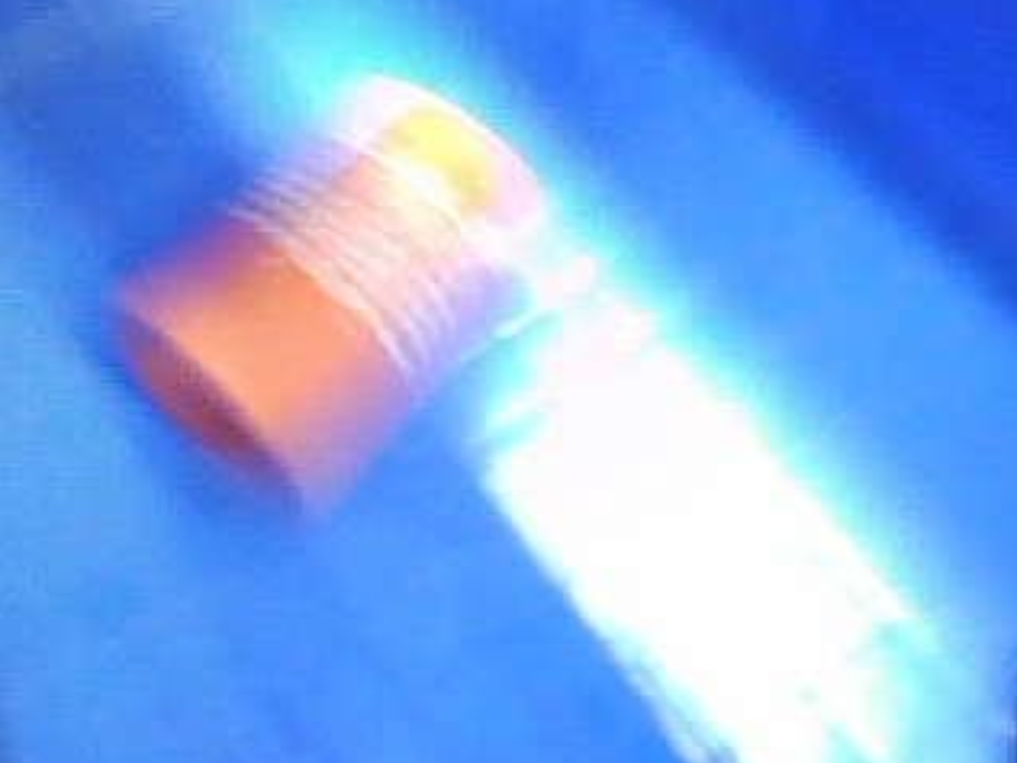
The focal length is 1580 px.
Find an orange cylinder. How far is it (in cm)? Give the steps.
Pixel: (336, 294)
Endpoints: (194, 430), (478, 127)
Span in the image = sqrt((478 - 194)^2 + (430 - 127)^2) = 415 px
True span: about 9.3 cm
Depth = focal length * true span / span in the image = 1580 * 9.3 / 415 = 35.4 cm
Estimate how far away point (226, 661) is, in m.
0.308
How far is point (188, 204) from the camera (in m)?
0.387
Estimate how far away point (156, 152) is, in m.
0.398
